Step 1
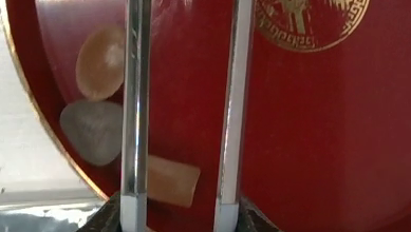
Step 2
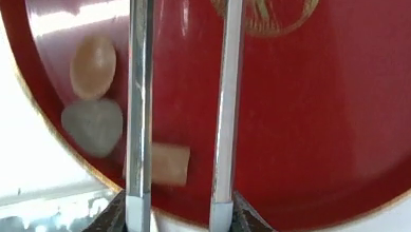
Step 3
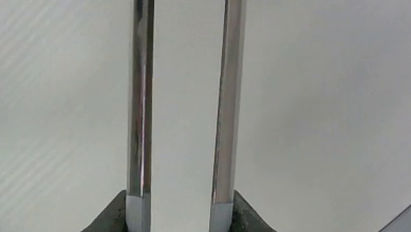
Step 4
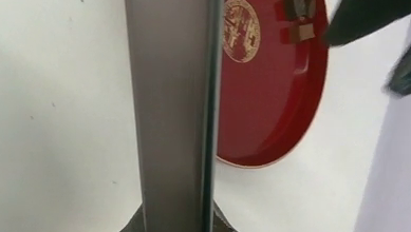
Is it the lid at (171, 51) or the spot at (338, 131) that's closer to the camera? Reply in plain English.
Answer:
Between the lid at (171, 51) and the spot at (338, 131), the one that comes first in depth is the lid at (171, 51).
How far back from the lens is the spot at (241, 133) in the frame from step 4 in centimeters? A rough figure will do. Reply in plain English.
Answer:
The range from the camera to the spot at (241, 133) in the frame from step 4 is 52 centimetres.
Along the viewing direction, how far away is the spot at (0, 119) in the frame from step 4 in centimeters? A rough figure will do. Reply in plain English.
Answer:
Relative to the camera, the spot at (0, 119) in the frame from step 4 sits at a depth of 32 centimetres.
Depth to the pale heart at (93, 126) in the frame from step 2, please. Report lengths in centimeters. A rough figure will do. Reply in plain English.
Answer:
The pale heart at (93, 126) in the frame from step 2 appears at a camera distance of 25 centimetres.
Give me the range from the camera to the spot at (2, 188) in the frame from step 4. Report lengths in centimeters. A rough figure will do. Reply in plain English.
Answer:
The spot at (2, 188) in the frame from step 4 is at a depth of 32 centimetres.
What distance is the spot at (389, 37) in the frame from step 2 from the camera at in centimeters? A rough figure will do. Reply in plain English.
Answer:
The spot at (389, 37) in the frame from step 2 has a depth from the camera of 29 centimetres.
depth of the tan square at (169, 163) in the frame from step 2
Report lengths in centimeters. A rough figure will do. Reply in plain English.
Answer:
The depth of the tan square at (169, 163) in the frame from step 2 is 26 centimetres.
